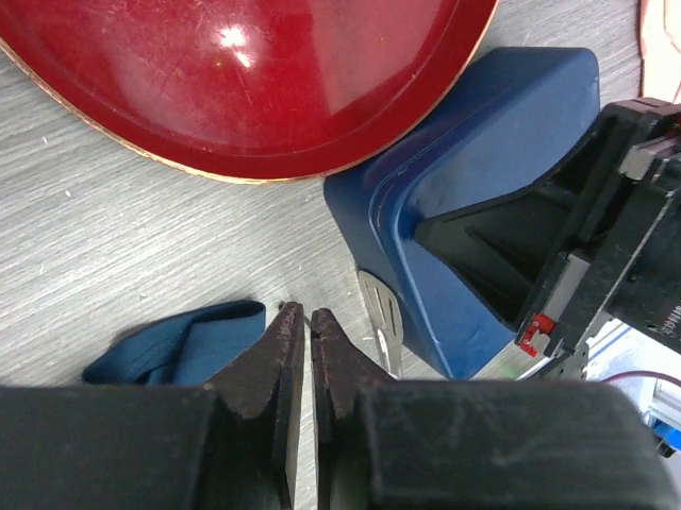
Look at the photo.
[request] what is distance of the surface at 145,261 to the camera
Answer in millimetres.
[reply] 255mm.
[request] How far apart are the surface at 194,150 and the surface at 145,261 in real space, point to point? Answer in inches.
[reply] Around 2.7in, point to point.
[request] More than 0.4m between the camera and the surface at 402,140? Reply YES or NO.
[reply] NO
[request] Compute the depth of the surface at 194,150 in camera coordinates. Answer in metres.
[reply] Its depth is about 0.240m.
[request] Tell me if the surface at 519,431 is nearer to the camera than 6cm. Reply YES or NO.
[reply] YES
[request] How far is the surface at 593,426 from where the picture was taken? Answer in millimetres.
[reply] About 33mm from the camera.
